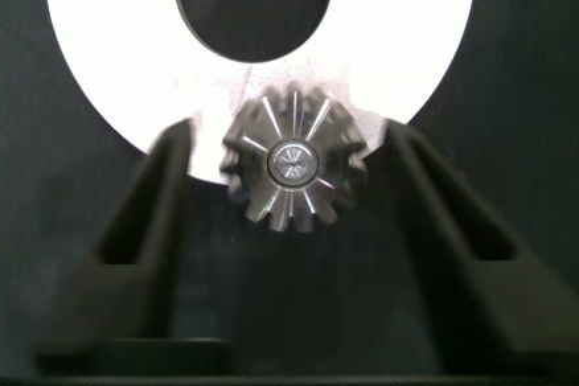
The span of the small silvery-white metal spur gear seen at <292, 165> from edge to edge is 3.6 cm.
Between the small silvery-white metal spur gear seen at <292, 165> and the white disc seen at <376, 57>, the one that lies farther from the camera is the white disc.
